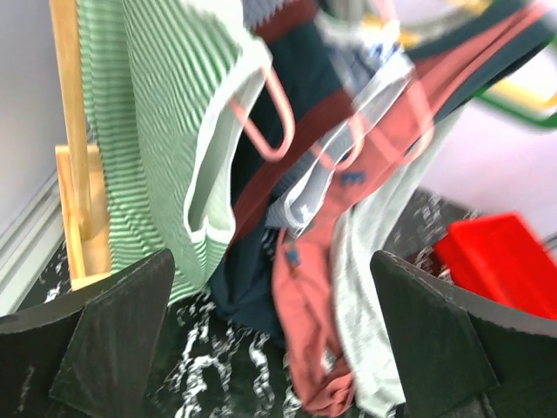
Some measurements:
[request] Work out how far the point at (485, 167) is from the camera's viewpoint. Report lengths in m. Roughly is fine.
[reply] 0.83 m
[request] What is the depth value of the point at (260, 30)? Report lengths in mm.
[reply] 212 mm
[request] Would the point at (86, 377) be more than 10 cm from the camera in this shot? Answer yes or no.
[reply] no
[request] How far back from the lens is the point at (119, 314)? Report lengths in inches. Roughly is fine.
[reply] 4 in
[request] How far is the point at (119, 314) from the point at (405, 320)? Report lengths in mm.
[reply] 89 mm
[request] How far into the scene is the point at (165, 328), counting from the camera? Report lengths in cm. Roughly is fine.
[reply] 47 cm
